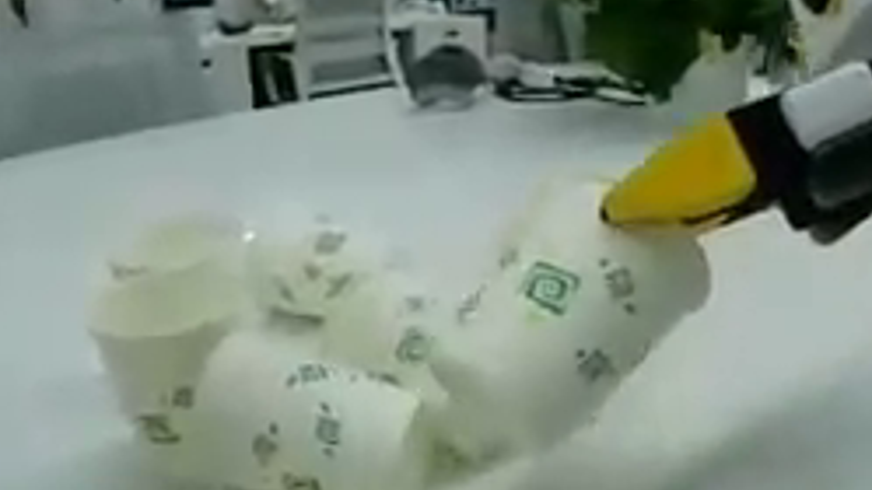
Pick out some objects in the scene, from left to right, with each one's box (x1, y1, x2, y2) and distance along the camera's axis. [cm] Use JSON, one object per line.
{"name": "white paper cup", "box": [88, 273, 245, 448], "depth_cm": 25.5}
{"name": "white paper cup", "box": [109, 217, 245, 280], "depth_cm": 34.5}
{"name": "white paper cup", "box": [249, 220, 385, 318], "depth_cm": 41.6}
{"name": "white paper cup", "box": [431, 182, 711, 455], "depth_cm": 23.0}

